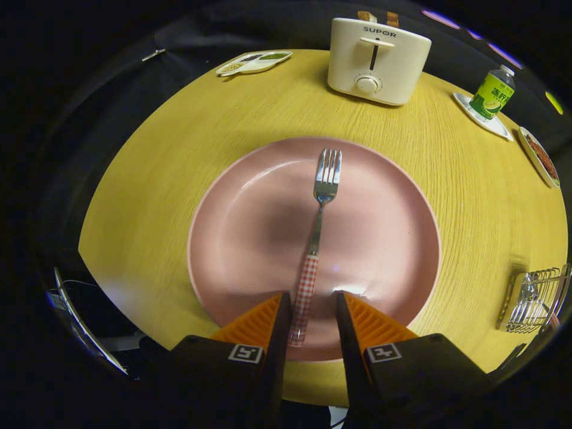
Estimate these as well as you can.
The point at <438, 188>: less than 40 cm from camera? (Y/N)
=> Y.
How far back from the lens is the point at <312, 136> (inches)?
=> 6 in.
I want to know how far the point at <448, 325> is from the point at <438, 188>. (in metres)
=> 0.17 m.
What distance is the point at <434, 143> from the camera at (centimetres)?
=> 18 cm.
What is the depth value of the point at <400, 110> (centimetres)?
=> 21 cm.
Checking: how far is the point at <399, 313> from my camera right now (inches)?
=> 4 in.
